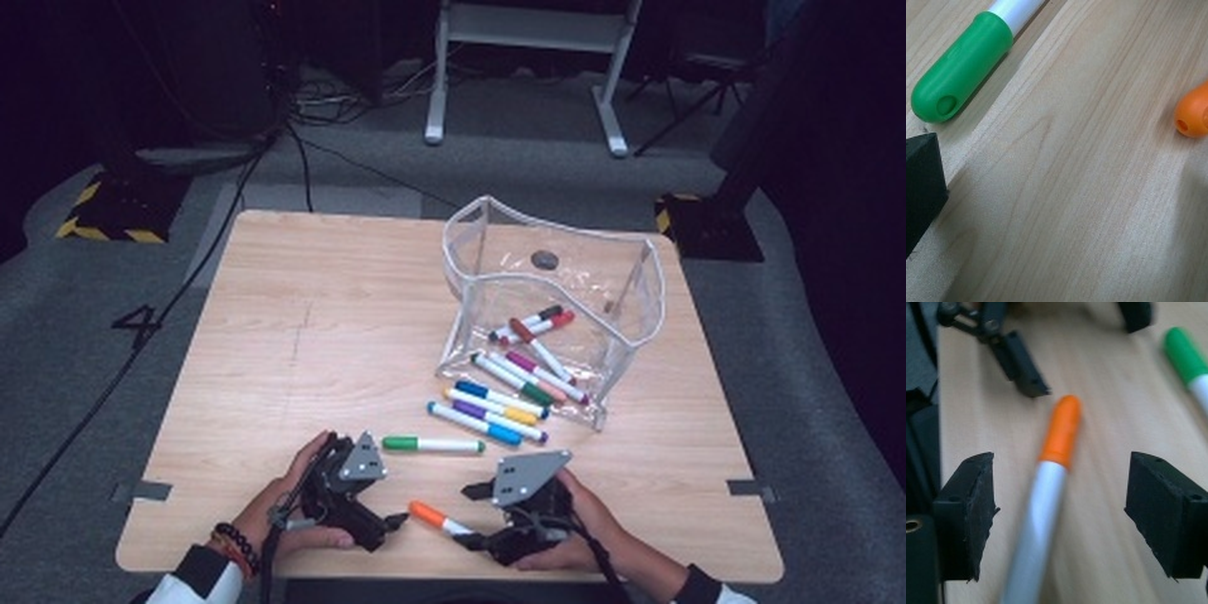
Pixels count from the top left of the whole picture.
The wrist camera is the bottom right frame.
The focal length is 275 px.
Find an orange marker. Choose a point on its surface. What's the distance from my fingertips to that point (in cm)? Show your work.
Where the fingertips would meet: at (1059, 469), depth ~ 11.2 cm
Orange marker: at (1061, 430), depth ~ 14.3 cm
Ahead = object depth - fingertip depth = 14.3 - 11.2 = 3.1 cm
Right of the fingertips ~ 0.3 cm
Down from the fingertips ~ -1.8 cm
Distance = sqrt(ahead**2 + right**2 + down**2) = sqrt(3.1**2 + 0.3**2 + (-1.8)**2) = 3.6 cm
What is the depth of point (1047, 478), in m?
0.130
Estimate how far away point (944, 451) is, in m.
0.159
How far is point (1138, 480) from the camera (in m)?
0.092
